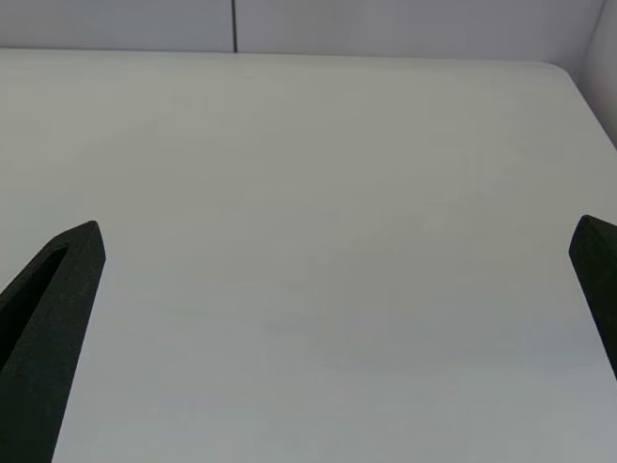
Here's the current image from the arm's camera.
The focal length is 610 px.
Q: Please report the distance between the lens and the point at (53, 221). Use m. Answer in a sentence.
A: The range from the camera to the point at (53, 221) is 0.476 metres.
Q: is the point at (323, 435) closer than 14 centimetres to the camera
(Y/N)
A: N
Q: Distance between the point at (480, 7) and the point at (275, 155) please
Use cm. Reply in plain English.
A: Straight-line distance, the point at (480, 7) to the point at (275, 155): 30.0 centimetres.
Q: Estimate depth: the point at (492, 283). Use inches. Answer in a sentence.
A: The point at (492, 283) has a depth from the camera of 17.1 inches.
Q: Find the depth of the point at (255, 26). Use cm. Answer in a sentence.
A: The distance between the lens and the point at (255, 26) is 69.5 centimetres.
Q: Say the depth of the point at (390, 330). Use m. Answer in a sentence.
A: Seen from the camera, the point at (390, 330) lies at a depth of 0.398 metres.
